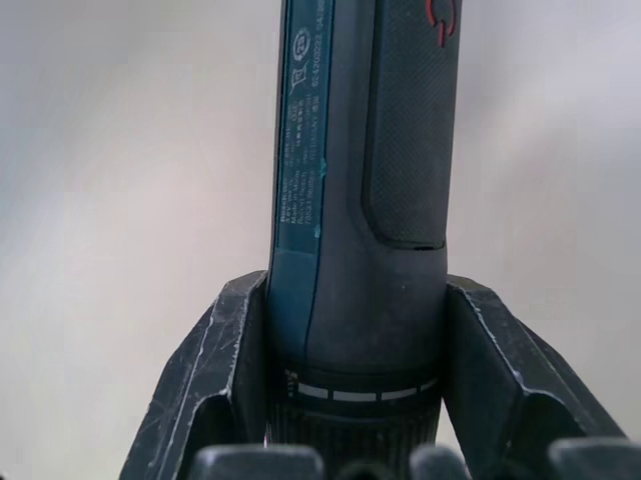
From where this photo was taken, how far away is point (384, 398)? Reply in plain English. Its depth is about 0.070m.
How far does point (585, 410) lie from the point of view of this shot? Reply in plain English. Estimated at 0.056m.
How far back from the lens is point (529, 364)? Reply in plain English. I'd say 0.061m.
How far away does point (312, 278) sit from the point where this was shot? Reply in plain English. Somewhere near 0.068m.
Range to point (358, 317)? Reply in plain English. Its depth is about 0.069m.
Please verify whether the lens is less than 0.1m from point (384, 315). yes
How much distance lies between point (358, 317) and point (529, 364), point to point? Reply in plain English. It's about 0.028m.
